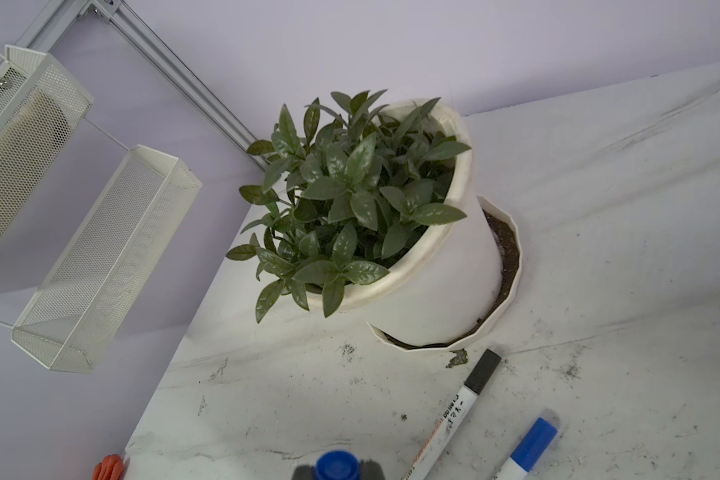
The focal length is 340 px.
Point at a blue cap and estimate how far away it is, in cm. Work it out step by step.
Pixel: (543, 432)
Endpoints: (519, 465), (549, 423)
Apparent span = √((549 - 519)² + (465 - 423)²) = 52 px
Physical span ≈ 3.4 cm
Distance from the camera = focal length · physical span / apparent span = 340 · 3.4 / 52 = 22.2 cm
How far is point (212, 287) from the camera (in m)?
0.67
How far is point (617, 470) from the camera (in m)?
0.21
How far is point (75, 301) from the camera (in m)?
0.55
